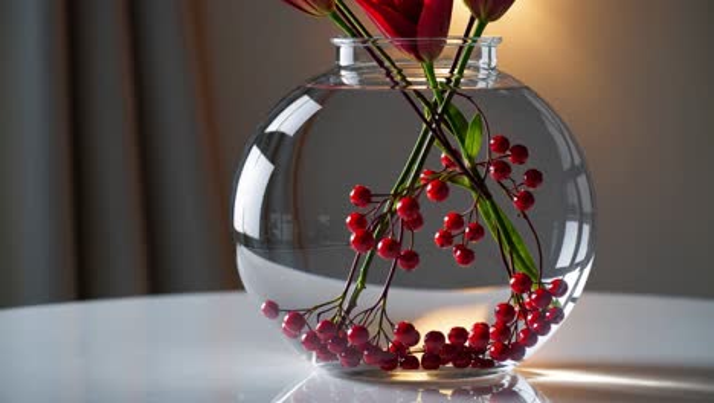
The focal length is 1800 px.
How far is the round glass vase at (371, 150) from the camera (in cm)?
93.5
